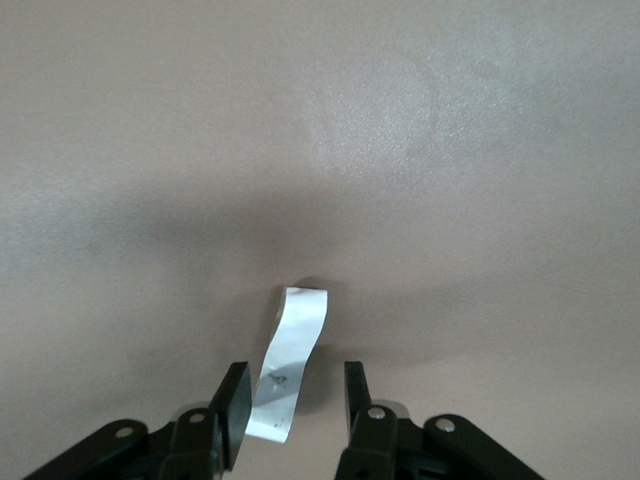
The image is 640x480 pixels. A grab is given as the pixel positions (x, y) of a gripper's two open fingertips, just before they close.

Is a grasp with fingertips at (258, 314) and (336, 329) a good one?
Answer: Yes

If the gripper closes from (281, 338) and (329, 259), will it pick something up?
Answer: No

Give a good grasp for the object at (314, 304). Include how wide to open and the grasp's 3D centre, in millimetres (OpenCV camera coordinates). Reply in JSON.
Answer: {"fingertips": [[242, 342], [329, 366]], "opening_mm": 40, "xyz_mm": [-16, 51, 173]}

